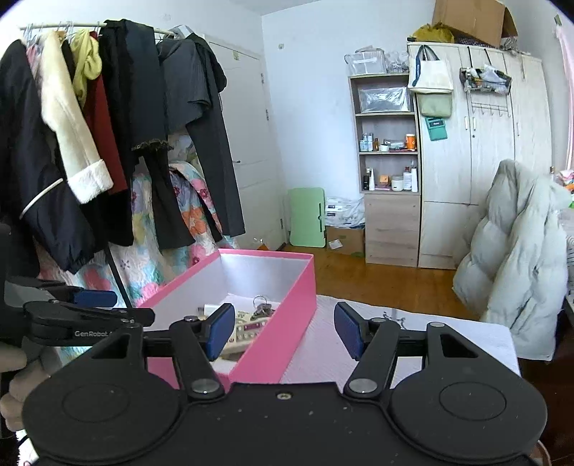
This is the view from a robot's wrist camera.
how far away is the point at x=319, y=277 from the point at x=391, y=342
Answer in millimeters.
around 2058 millimeters

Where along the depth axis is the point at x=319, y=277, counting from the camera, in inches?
around 83.1 inches

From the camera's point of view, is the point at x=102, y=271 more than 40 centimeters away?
yes

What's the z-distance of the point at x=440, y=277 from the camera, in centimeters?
around 181.0 centimeters

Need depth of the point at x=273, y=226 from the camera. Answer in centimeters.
around 258.0 centimeters

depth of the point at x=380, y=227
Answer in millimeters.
around 2038 millimeters

